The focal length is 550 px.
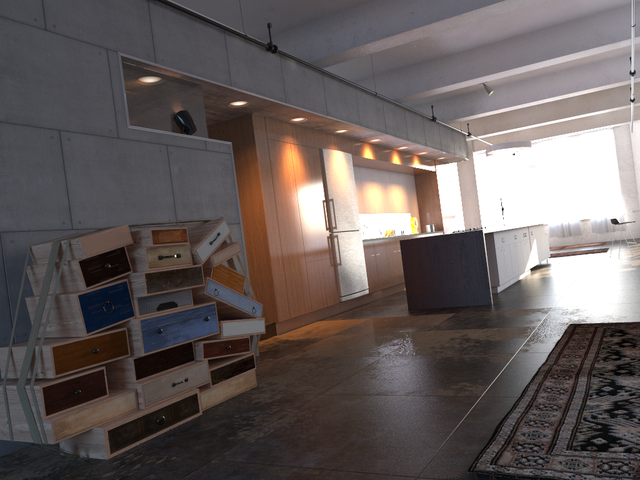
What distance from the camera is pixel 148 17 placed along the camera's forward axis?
470cm

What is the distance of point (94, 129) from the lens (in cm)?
410

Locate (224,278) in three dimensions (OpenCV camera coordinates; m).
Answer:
(-0.89, 0.20, 4.17)

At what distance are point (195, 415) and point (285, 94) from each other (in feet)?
13.6

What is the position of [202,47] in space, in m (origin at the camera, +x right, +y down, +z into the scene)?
(-1.35, -1.96, 5.28)

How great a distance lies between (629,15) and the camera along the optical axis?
813cm

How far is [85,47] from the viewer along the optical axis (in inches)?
162

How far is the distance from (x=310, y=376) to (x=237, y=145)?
3562 millimetres

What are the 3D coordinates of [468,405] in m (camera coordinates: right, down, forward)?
(0.70, 0.86, 3.11)

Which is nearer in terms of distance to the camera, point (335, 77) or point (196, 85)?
point (196, 85)

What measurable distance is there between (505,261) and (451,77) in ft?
10.8

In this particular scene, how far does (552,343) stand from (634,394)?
60.0 inches

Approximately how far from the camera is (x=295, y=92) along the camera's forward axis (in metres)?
6.72

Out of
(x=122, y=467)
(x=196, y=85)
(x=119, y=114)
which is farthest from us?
(x=196, y=85)

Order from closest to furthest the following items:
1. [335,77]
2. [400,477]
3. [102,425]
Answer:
[400,477] → [102,425] → [335,77]

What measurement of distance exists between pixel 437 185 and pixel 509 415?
10.5 m

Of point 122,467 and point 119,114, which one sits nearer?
point 122,467

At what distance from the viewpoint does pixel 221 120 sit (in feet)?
22.5

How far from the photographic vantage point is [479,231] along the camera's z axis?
7.04 meters

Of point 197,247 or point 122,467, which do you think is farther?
point 197,247

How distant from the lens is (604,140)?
18.6m

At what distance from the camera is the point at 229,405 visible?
3753 mm

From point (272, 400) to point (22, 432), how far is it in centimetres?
147
